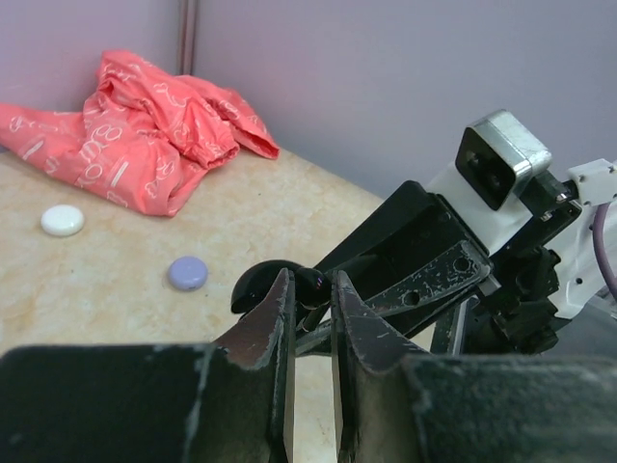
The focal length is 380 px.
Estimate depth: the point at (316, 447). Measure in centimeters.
40.2 centimeters
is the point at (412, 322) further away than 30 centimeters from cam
Nope
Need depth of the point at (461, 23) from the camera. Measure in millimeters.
598 millimeters
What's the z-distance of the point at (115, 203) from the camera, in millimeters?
559 millimeters
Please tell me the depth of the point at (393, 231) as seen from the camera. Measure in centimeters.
22.2 centimeters
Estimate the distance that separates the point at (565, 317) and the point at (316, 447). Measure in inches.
12.4 inches
